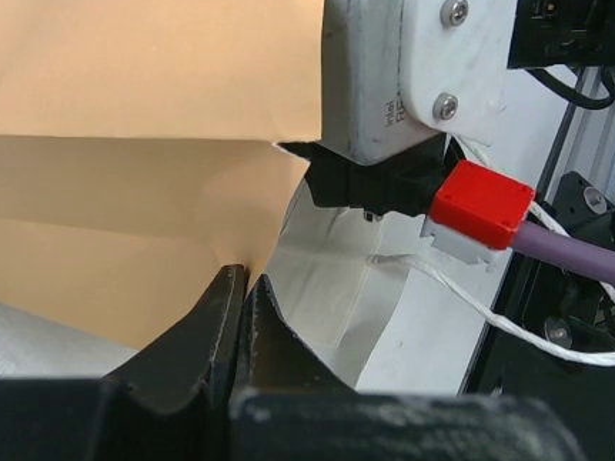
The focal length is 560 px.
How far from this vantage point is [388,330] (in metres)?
0.41

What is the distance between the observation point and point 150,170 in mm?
147

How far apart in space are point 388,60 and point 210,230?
67mm

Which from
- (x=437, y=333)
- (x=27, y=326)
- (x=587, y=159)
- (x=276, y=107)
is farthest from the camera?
(x=587, y=159)

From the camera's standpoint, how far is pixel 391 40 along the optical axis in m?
0.11

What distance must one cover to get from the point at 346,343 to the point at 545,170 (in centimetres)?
30.3

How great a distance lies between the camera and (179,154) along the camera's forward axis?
13.8 centimetres

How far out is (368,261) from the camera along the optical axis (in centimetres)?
41.3

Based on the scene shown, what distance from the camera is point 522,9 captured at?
182 mm

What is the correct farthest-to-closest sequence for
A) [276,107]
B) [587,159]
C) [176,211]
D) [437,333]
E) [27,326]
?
[587,159] > [437,333] > [27,326] > [176,211] > [276,107]

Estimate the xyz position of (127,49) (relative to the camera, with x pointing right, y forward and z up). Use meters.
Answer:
(-0.041, 0.124, 0.041)

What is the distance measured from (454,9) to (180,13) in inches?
2.29

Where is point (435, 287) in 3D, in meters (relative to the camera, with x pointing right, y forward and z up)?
(0.098, 0.444, -0.044)

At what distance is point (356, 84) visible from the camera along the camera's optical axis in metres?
0.11

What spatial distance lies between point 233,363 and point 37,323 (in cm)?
25.9

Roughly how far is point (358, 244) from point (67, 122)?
303 millimetres

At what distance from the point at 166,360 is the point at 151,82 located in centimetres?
6.5

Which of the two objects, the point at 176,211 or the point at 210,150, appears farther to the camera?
the point at 176,211

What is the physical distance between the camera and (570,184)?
56.1 cm

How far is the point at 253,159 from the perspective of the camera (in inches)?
5.01

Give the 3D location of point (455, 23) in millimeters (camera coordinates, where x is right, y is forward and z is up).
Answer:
(29, 111, 40)

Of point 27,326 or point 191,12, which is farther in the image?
point 27,326

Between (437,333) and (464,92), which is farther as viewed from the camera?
(437,333)
